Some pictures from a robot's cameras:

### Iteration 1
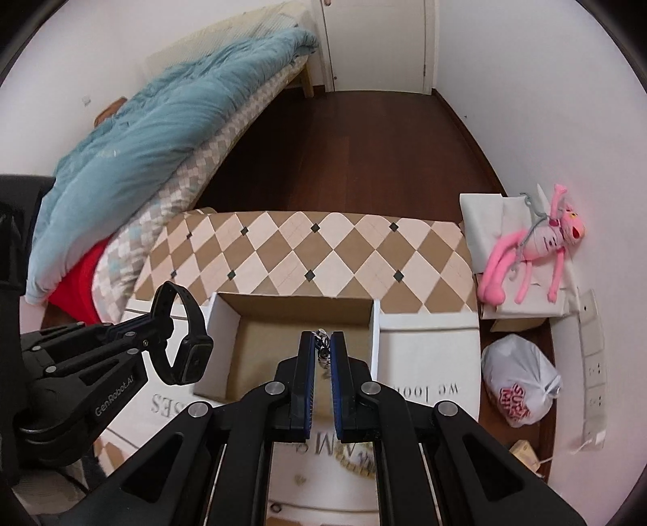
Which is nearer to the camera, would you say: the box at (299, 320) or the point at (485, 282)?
The box at (299, 320).
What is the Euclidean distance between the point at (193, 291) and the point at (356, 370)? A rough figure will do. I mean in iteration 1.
341 mm.
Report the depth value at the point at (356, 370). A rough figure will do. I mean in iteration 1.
92 mm.

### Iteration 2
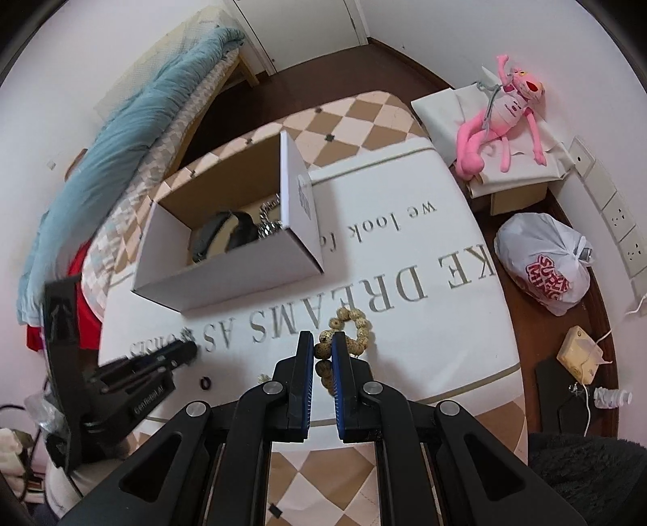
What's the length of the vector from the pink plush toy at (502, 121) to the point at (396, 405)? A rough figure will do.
752 mm.

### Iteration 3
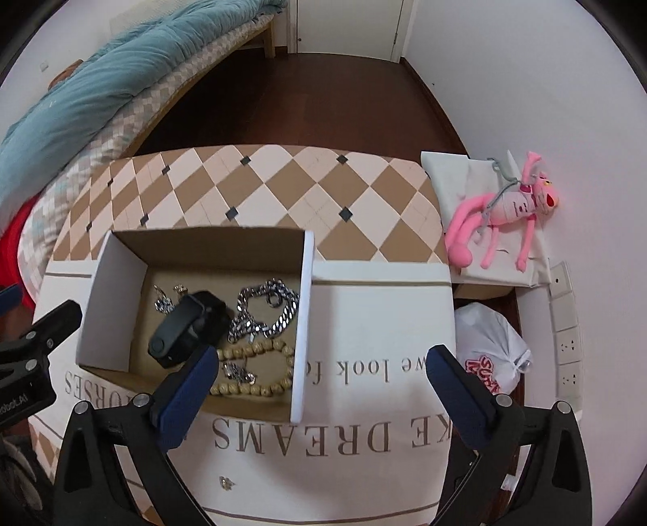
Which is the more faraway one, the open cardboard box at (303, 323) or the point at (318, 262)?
The point at (318, 262).
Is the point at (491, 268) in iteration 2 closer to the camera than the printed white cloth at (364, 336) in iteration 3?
Yes.
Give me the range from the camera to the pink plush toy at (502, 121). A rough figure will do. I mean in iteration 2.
443 mm.
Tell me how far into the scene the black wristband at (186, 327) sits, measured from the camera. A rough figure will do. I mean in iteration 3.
152 mm.
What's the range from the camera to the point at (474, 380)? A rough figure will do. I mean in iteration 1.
242 mm.
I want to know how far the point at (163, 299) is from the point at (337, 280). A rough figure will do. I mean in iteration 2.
175 mm.
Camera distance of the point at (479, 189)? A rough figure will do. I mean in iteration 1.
1011 mm.
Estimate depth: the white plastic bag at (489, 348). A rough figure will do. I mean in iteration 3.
490 mm.
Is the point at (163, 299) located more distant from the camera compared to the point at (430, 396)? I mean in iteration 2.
Yes.
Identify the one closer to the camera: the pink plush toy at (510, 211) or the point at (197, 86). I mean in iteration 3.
The pink plush toy at (510, 211).
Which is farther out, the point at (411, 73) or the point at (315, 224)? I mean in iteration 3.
The point at (411, 73).
